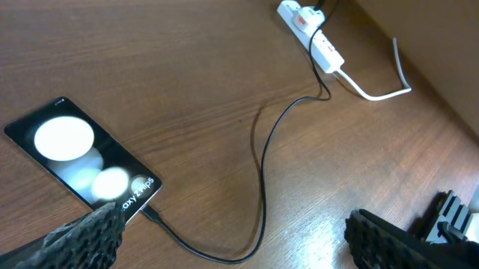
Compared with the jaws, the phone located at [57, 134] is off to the left.
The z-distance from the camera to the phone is eleven inches.
